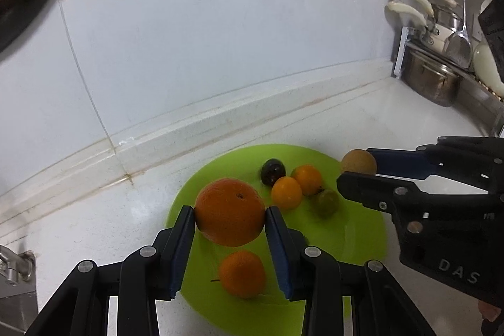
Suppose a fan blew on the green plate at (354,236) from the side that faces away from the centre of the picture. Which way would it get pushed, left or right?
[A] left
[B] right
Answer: A
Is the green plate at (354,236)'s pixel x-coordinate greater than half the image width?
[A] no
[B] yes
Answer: B
